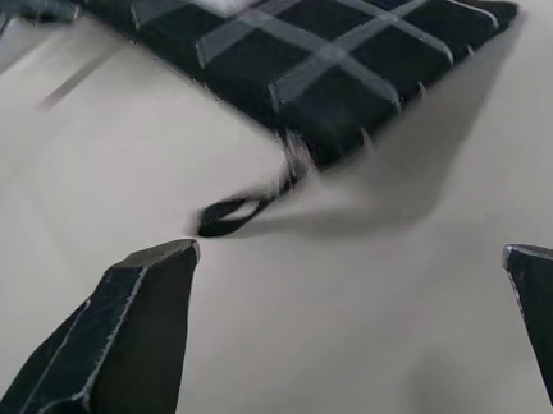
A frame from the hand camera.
the surface at (62,215) distance from the surface at (437,9):
203 millimeters.
the surface at (448,188) camera range:
185 millimeters.
depth reading for the surface at (54,226):
258 millimeters.
the surface at (149,272) observed depth:
78 millimeters.
measured distance the surface at (54,226) to the surface at (150,270):
201 millimeters.
viewer distance to the surface at (62,215):
260 millimeters.
the surface at (150,270) camera depth:
79 millimeters.
lens-to-surface at (543,352) distance:
85 millimeters.
